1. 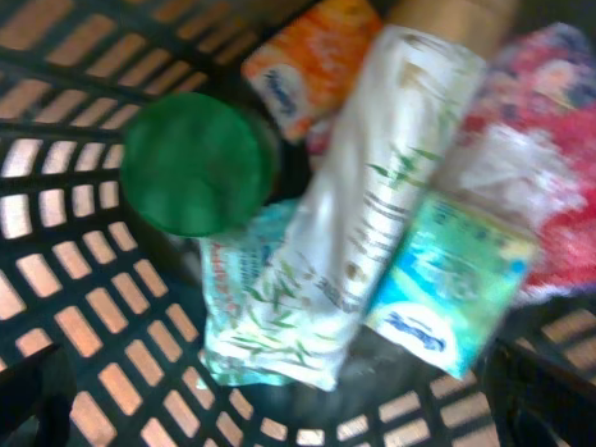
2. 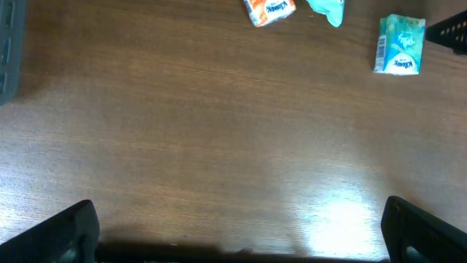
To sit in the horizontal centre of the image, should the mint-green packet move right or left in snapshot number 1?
left
